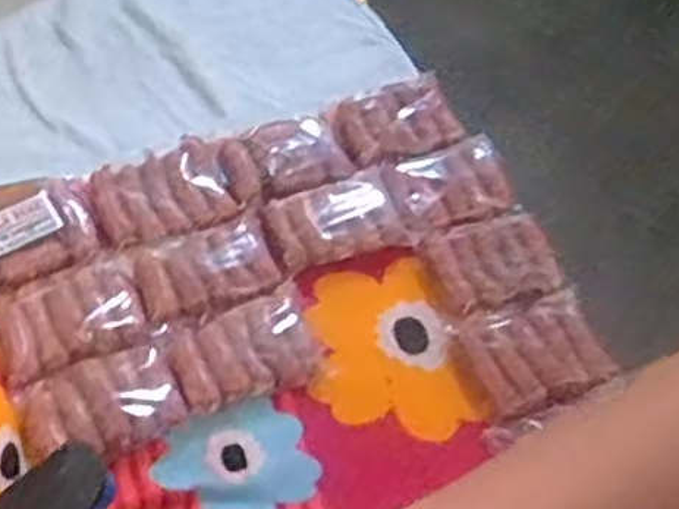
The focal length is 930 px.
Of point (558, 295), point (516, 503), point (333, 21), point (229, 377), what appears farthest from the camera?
point (333, 21)

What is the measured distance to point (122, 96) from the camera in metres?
1.02

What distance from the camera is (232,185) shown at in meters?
0.94

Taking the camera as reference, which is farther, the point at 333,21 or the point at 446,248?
the point at 333,21

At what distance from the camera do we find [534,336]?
88.2 cm

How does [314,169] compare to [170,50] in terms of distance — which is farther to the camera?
[170,50]

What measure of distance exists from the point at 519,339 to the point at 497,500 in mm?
501

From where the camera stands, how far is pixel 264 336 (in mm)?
839

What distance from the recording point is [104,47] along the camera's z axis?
1.05 m

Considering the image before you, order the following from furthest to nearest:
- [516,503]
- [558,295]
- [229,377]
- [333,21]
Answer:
[333,21]
[558,295]
[229,377]
[516,503]

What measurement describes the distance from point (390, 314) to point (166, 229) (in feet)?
0.76

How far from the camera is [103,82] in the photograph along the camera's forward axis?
102.5 centimetres

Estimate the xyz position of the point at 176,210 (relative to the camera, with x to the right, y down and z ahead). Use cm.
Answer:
(-16.2, -4.4, 91.6)

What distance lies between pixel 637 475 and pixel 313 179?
1.977ft

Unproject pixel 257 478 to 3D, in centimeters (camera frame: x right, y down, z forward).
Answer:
(-6.9, 18.6, 78.0)

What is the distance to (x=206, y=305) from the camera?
0.85 metres

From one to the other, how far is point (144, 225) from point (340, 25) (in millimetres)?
412

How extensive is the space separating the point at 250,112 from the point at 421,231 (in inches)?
9.87

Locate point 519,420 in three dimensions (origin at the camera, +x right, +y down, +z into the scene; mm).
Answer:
(156, 144, 838)

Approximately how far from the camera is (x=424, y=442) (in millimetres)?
829

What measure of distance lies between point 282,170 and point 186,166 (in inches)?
3.86

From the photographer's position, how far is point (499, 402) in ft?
2.78

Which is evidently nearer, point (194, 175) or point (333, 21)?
point (194, 175)
